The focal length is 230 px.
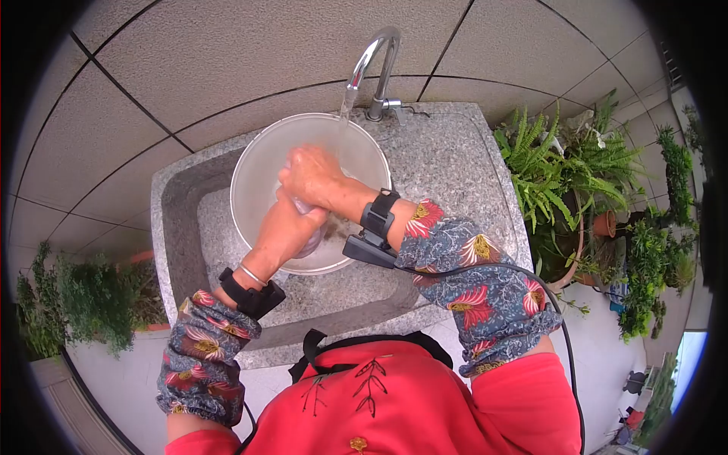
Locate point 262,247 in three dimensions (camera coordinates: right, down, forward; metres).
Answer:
(-0.130, 0.015, 0.282)

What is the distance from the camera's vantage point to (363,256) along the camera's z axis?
0.984 feet

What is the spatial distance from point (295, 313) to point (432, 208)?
1.791 feet

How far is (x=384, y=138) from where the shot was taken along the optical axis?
20.37 inches

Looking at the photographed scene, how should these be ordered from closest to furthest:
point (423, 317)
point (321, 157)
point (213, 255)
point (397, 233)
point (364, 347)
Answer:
point (397, 233) < point (321, 157) < point (364, 347) < point (423, 317) < point (213, 255)

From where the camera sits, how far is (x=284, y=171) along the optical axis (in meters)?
0.307

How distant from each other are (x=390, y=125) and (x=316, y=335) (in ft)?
1.589

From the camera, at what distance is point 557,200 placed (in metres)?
0.492

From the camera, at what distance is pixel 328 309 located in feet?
2.151

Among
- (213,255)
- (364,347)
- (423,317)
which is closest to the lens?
(364,347)

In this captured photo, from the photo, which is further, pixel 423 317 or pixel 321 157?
pixel 423 317

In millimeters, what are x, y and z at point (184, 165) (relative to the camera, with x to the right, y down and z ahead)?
(-458, -179, 449)

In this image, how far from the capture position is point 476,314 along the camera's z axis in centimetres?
18.2

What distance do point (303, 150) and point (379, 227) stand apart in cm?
14.9

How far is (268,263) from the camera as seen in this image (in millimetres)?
274

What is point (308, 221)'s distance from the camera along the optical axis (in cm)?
30.3

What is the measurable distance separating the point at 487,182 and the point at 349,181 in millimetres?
437

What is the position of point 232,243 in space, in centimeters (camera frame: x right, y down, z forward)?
(-40.5, 2.3, 64.4)

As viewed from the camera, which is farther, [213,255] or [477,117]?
[213,255]

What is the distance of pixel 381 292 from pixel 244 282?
0.474 meters

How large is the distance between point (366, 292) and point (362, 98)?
52.6 cm

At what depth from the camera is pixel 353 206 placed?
0.895 ft

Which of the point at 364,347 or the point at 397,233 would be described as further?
the point at 364,347
